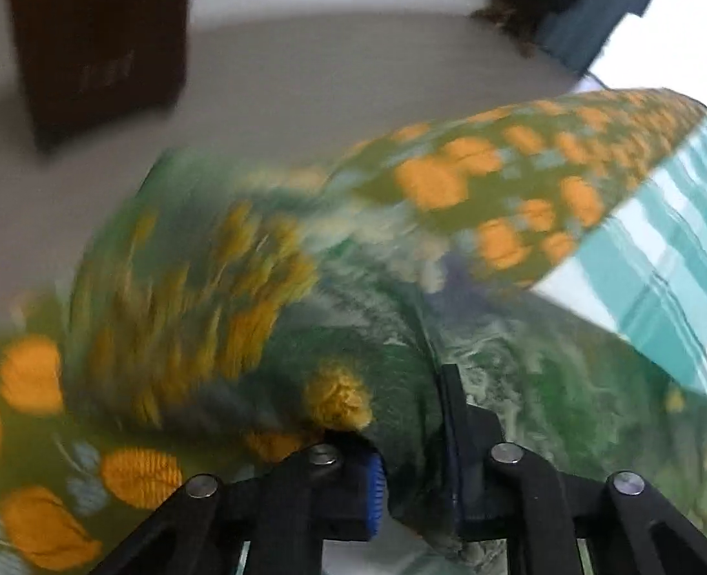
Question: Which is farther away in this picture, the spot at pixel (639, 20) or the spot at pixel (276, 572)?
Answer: The spot at pixel (639, 20).

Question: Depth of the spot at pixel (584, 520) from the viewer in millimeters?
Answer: About 60 millimeters.

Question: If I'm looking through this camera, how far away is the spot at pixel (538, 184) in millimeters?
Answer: About 261 millimeters.

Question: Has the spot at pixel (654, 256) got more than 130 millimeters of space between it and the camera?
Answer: Yes.

